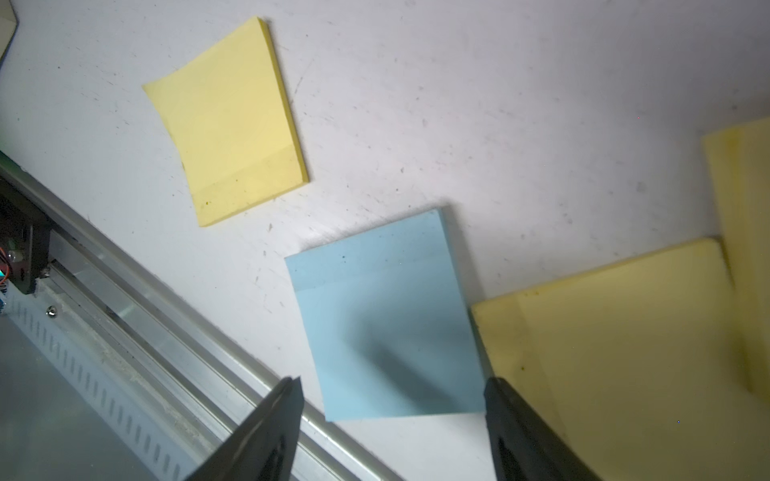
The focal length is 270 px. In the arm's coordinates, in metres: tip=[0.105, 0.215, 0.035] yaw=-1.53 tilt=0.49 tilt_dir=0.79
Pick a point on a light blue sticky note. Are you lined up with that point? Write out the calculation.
Light blue sticky note: pixel (383, 317)
Where the gripper would land: (405, 360)
Gap right in the picture ~ -0.010 m
Gap up in the picture ~ 0.016 m
Picture right, in the arm's axes = (cos(yaw), sin(yaw)) = (cos(-1.53), sin(-1.53)) = (0.041, -0.999)
Picture up, in the arm's axes = (-sin(yaw), cos(yaw)) = (0.999, 0.041)
Move = gap right * picture right + gap up * picture up = -0.010 * (0.041, -0.999) + 0.016 * (0.999, 0.041) = (0.016, 0.011) m
Goal = tip + move = (0.105, 0.215) + (0.016, 0.011) = (0.121, 0.226) m
Distance to move = sqrt(0.016**2 + 0.011**2) = 0.019 m
Lined up (within 0.02 m)? 0.019 < 0.02, so yes
